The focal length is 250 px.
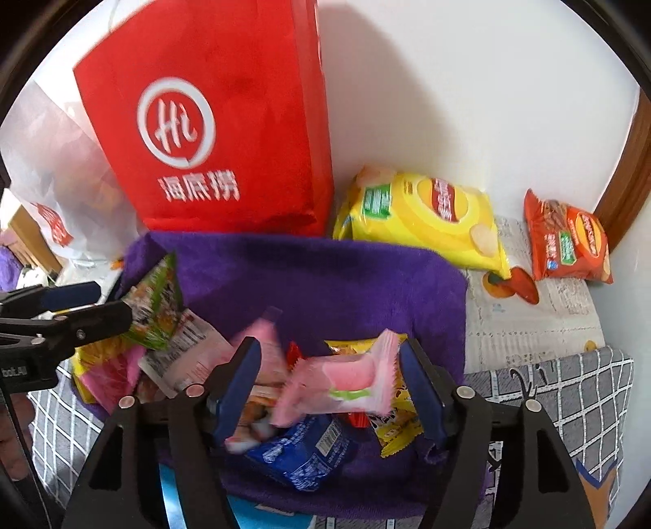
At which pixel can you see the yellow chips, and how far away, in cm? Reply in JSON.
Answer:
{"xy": [423, 219], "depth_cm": 22.4}

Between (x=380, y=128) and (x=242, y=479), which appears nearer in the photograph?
(x=242, y=479)

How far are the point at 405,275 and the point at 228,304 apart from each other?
0.161 meters

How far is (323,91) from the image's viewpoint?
183 millimetres

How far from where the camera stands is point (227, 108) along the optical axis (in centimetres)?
13.4

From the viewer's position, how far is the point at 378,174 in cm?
25.7

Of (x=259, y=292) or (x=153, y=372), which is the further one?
(x=259, y=292)

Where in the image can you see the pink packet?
[346,383]

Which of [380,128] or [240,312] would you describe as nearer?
[240,312]

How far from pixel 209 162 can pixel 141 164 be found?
87mm

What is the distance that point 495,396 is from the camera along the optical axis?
5.96 inches

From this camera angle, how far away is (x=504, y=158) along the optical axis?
230 millimetres

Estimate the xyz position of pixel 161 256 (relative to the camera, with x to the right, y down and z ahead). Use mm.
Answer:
(-196, -24, 245)

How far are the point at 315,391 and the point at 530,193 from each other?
355 mm

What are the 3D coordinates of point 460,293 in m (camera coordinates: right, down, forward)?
(0.109, 0.014, 0.190)

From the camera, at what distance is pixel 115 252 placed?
256mm

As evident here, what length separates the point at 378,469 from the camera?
13.0 cm

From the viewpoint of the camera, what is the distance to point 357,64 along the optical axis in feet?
0.592

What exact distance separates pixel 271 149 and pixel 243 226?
0.288ft

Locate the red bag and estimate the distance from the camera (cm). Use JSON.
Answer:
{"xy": [212, 134], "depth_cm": 15.2}
